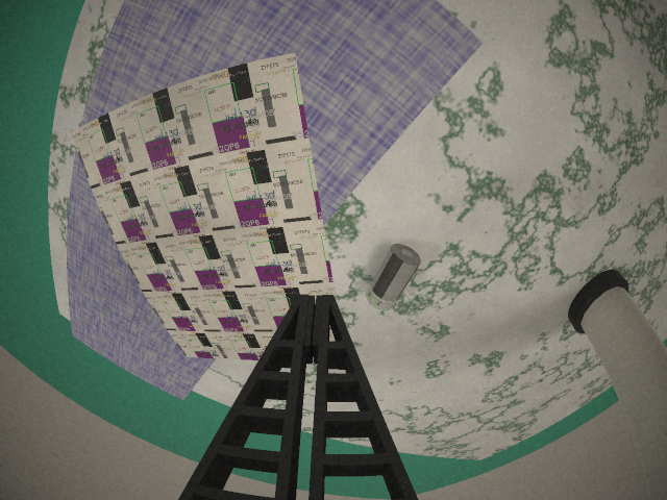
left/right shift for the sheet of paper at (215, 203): Left: 3.4 inches
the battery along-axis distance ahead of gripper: 3.1 inches
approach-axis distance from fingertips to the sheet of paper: 4.2 inches
